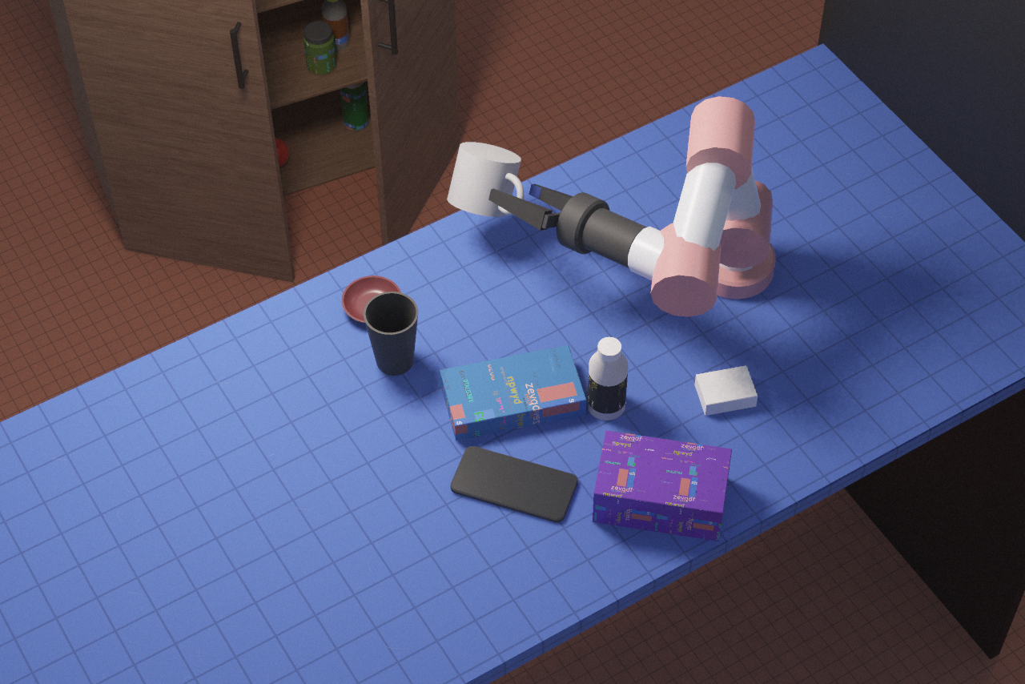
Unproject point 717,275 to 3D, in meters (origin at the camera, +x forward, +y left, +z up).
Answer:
(2.493, -0.260, 0.085)

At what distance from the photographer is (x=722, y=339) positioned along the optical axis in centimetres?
265.9

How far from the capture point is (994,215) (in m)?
2.792

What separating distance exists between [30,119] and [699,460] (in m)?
2.227

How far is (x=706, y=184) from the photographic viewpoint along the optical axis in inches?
98.35

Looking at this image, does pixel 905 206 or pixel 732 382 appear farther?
pixel 905 206

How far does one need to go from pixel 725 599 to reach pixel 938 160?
3.193 ft

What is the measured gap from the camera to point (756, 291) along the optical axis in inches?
106.07

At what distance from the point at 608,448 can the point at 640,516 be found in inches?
3.73

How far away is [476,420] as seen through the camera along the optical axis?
99.93 inches

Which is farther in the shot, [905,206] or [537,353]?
[905,206]

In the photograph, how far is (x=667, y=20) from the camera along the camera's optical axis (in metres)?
4.362

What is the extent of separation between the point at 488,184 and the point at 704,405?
41.6 centimetres

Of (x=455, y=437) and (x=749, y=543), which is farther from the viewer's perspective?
(x=749, y=543)

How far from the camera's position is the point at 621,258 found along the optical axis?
2.540 meters

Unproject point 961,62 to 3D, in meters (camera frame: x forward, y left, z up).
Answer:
(2.711, -0.620, 0.385)

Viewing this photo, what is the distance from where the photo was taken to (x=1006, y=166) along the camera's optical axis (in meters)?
2.722
